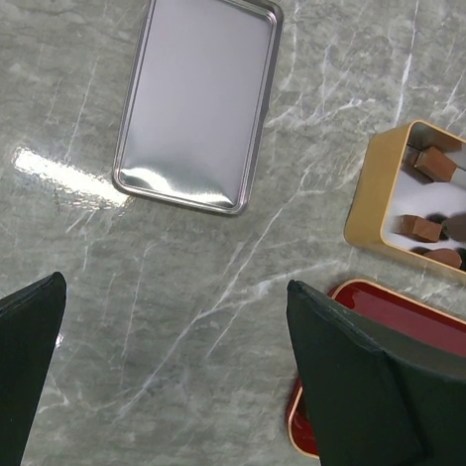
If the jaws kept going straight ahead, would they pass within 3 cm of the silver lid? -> No
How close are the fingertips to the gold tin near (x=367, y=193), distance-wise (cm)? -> 27.6 cm
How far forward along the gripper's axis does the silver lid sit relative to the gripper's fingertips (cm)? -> 22.8 cm
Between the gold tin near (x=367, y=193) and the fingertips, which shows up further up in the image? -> The gold tin near (x=367, y=193)
